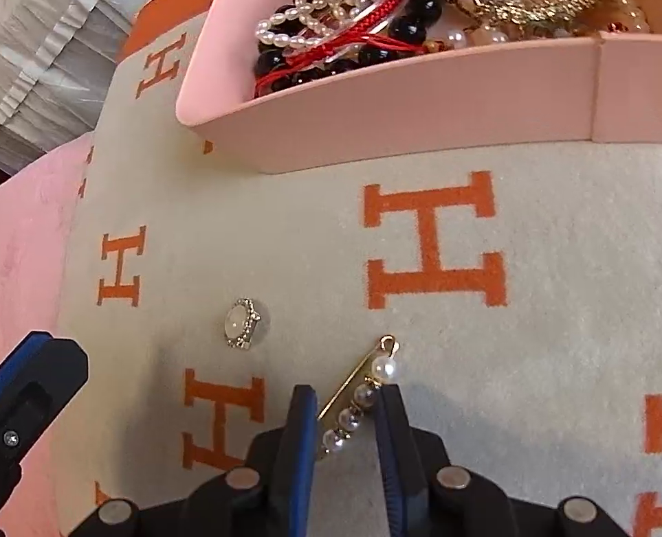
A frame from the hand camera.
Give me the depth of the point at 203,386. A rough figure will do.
about 7in
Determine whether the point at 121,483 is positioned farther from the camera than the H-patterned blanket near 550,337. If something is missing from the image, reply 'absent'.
yes
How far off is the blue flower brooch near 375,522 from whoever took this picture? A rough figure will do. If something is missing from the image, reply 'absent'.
absent
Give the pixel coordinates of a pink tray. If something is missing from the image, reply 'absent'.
412,117
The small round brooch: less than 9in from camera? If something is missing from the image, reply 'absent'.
yes
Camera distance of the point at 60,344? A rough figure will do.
about 5in
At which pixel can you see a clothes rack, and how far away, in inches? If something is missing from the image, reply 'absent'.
absent
